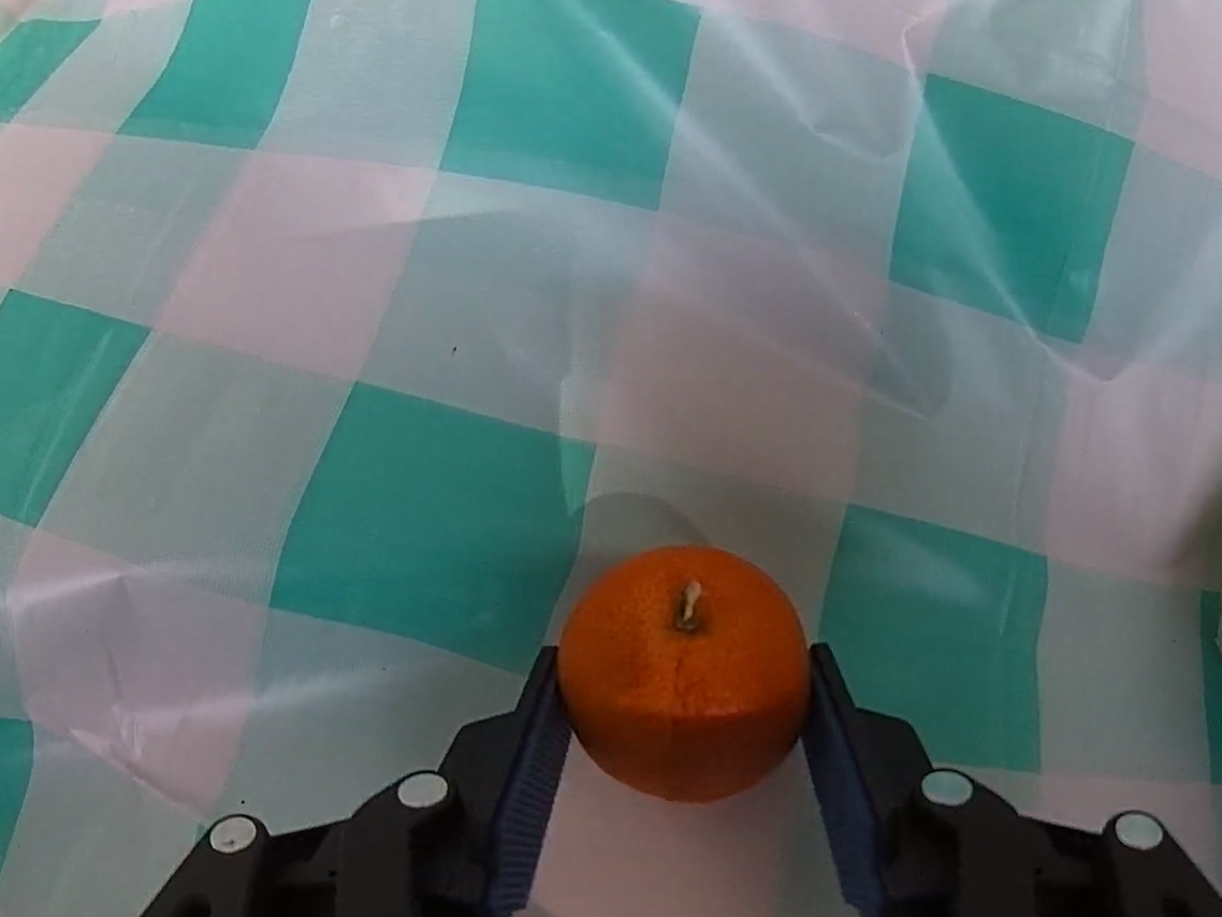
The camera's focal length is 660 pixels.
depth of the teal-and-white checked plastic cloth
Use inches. 5.5
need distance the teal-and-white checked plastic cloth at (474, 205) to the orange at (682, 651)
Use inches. 4.5
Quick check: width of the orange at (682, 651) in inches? 1.6
